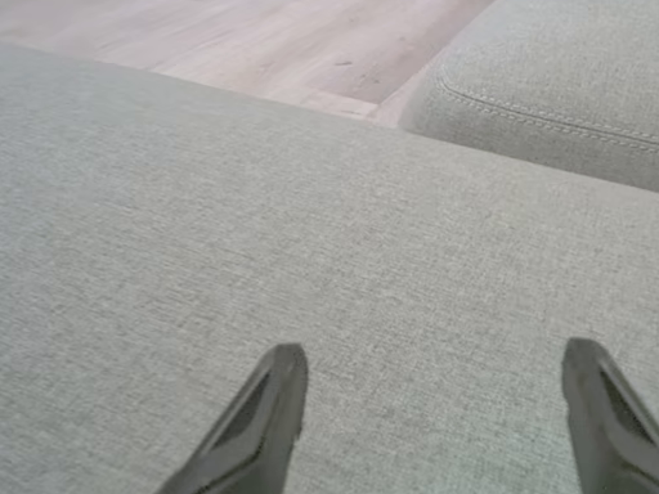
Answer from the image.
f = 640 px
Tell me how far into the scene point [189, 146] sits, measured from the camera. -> 11.8 inches
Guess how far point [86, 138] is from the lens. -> 11.9 inches
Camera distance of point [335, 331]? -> 7.5 inches
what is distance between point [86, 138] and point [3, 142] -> 1.3 inches
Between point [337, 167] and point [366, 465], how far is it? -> 6.2 inches
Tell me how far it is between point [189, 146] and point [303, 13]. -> 56.1 inches
